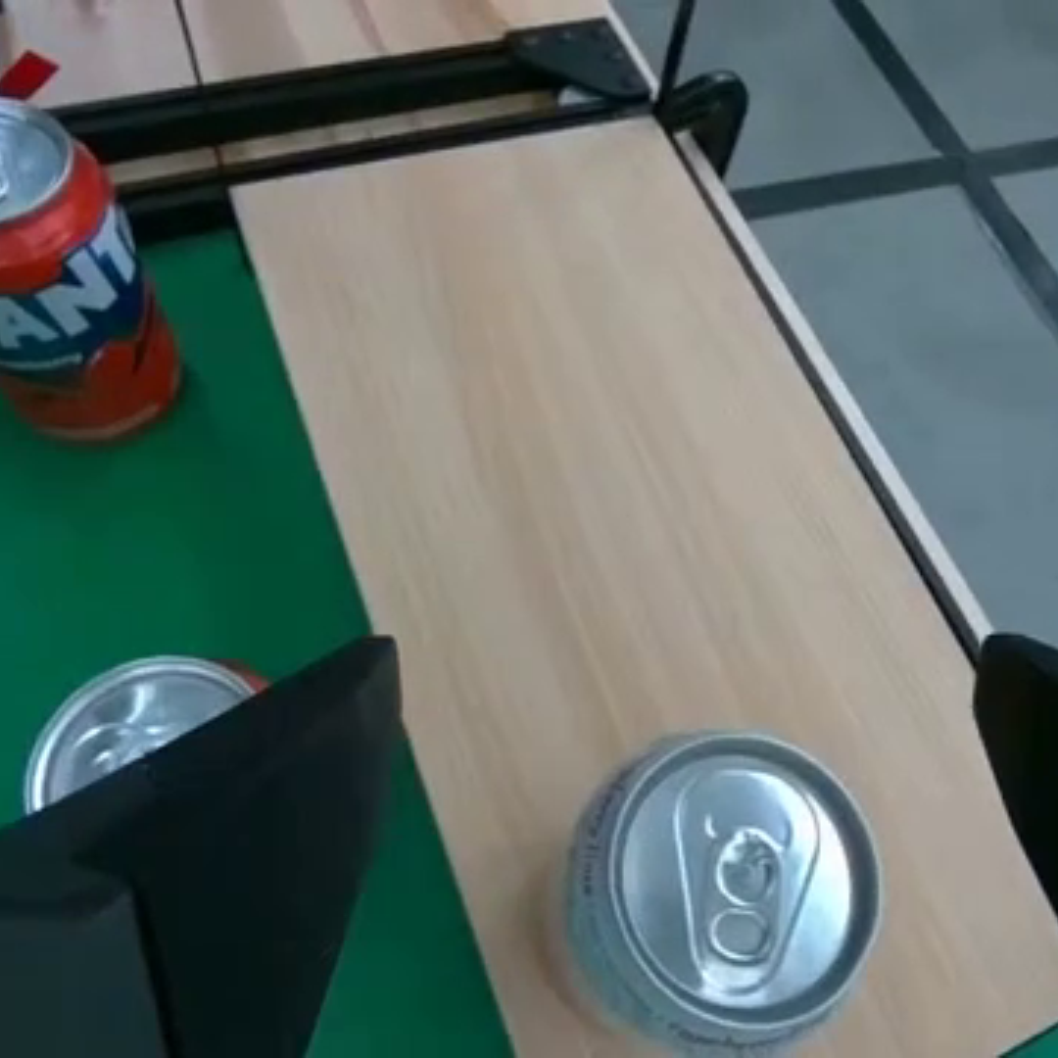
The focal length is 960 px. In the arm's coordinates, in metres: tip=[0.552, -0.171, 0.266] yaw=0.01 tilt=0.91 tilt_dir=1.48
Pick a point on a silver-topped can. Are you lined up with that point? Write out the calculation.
Silver-topped can: pixel (721, 880)
Where the gripper would land, going straight down: (620, 850)
Gap right in the picture ≈ 0.019 m
Gap up in the picture ≈ -0.004 m
Picture right, in the arm's axes = (cos(yaw), sin(yaw)) = (cos(0.01), sin(0.01)) = (1.000, 0.010)
Picture up, in the arm's axes = (-sin(yaw), cos(yaw)) = (-0.010, 1.000)
Move = gap right · picture right + gap up · picture up = 0.019 · (1.000, 0.010) + (-0.004) · (-0.010, 1.000) = (0.019, -0.004) m
New position = tip + move = (0.552, -0.171) + (0.019, -0.004) = (0.571, -0.175) m
Distance to move = √(0.019² + (-0.004)²) = 0.019 m
Lined up (within 0.02 m)? 0.019 < 0.02, so yes
